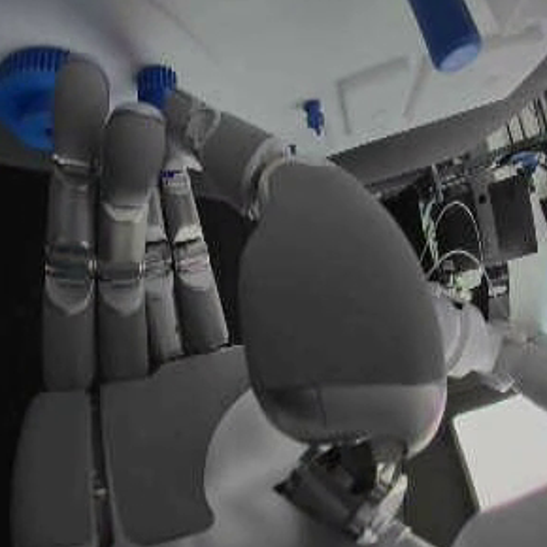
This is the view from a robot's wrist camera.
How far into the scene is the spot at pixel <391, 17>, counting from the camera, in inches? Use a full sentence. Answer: In this image, the depth of the spot at pixel <391, 17> is roughly 3.5 in.
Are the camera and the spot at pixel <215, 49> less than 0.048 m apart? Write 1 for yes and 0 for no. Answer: 0
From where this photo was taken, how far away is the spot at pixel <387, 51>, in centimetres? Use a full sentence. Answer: The spot at pixel <387, 51> has a depth from the camera of 11.7 cm.
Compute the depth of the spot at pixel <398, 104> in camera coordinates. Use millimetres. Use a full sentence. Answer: The spot at pixel <398, 104> sits 193 mm from the camera.
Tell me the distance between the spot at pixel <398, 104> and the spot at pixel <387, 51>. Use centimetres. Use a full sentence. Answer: The Euclidean distance from the spot at pixel <398, 104> to the spot at pixel <387, 51> measures 9.1 cm.
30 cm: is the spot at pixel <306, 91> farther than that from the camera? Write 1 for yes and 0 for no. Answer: 0
